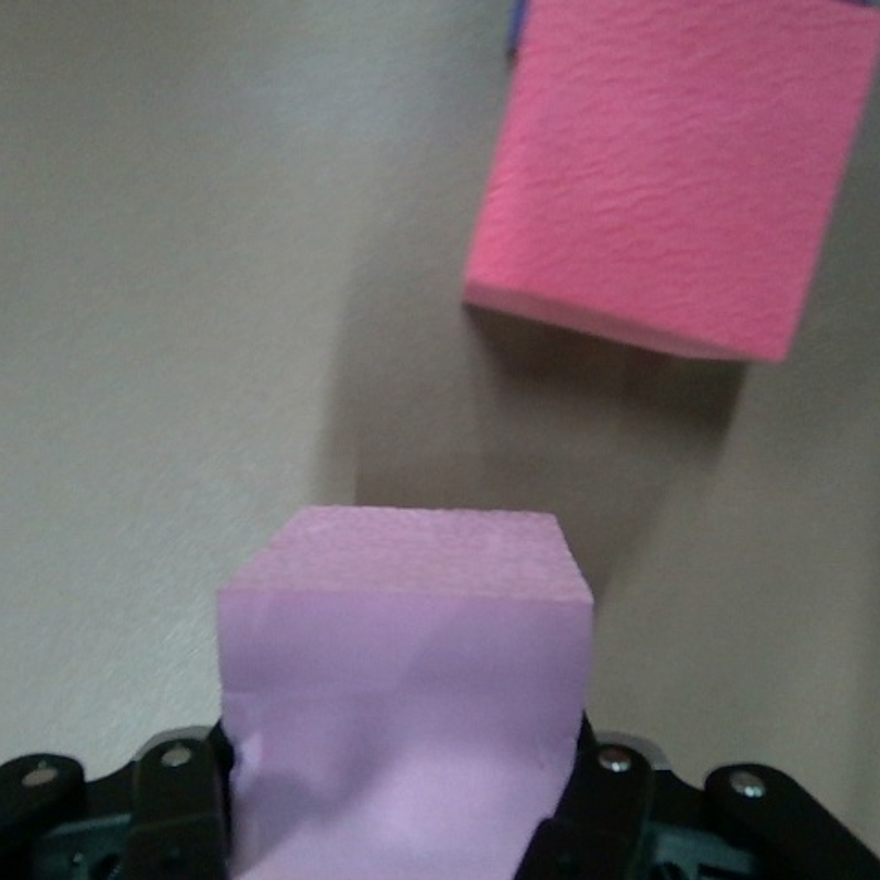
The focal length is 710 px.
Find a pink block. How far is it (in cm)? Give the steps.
Pixel: (670, 160)
Edge pixels: (507, 117), (833, 196)
Apparent span = √((833 - 507)² + (196 - 117)²) = 335 px
True span ≈ 5.9 cm
Distance from the camera = focal length · true span / apparent span = 710 · 5.9 / 335 = 12.5 cm
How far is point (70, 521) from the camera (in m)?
0.19
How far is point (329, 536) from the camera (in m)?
0.15
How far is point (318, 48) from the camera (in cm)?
17.2
